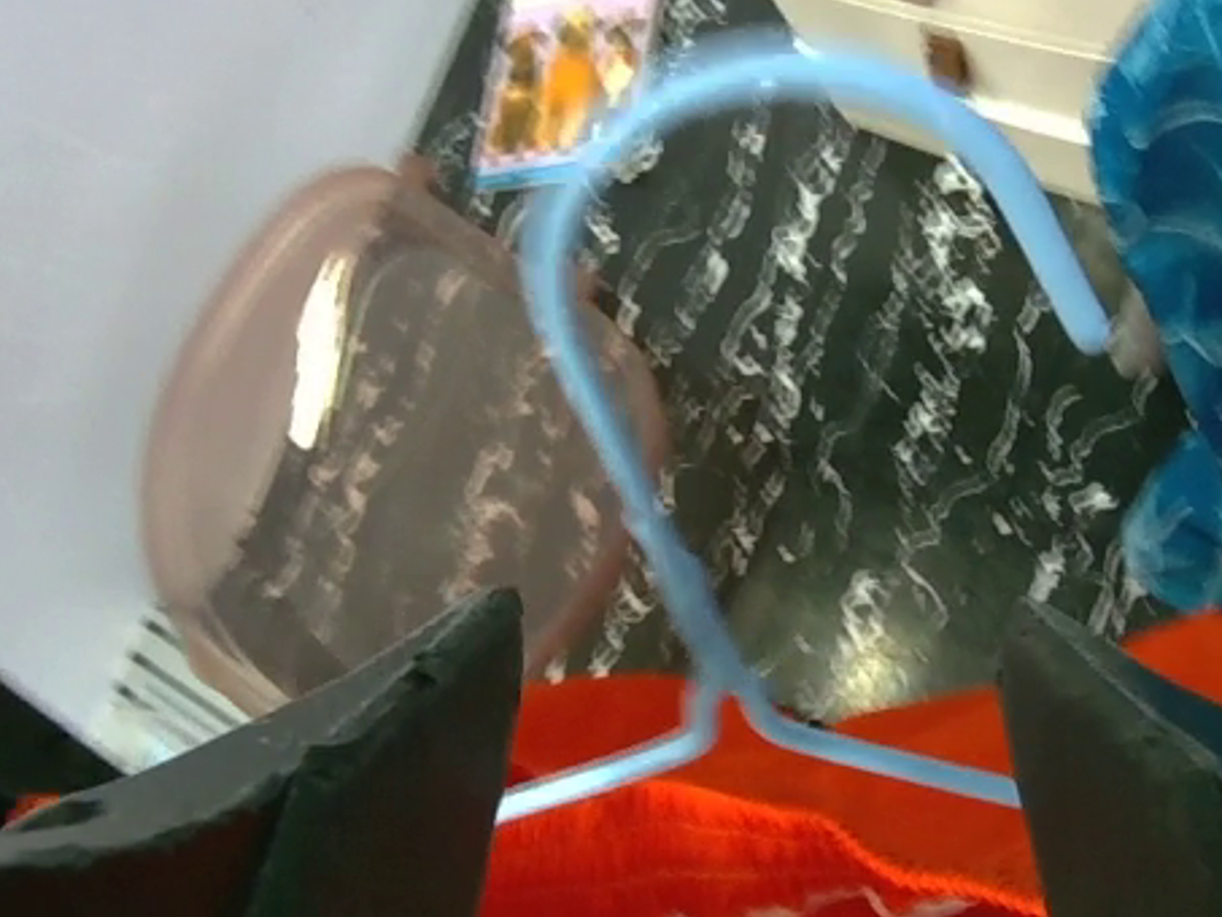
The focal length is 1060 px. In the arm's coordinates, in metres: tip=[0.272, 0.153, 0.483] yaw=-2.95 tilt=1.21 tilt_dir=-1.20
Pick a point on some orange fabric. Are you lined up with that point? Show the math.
Orange fabric: at (832, 840)
Where the gripper would land if lowered vertically: (1131, 748)
Offset right in the image: about -0.029 m
Offset up in the image: about -0.035 m
Image right, in the arm's axes = (cos(yaw), sin(yaw)) = (cos(-2.95), sin(-2.95)) = (-0.982, -0.190)
Image up, in the arm's axes = (-sin(yaw), cos(yaw)) = (0.190, -0.982)
Move = offset right * image right + offset up * image up = -0.029 * (-0.982, -0.190) + (-0.035) * (0.190, -0.982) = (0.022, 0.040) m
New position = tip + move = (0.272, 0.153) + (0.022, 0.040) = (0.294, 0.193) m
Length of the move = sqrt(0.022^2 + 0.040^2) = 0.046 m
Lined up (within 0.02 m)? 0.046 >= 0.02, so no
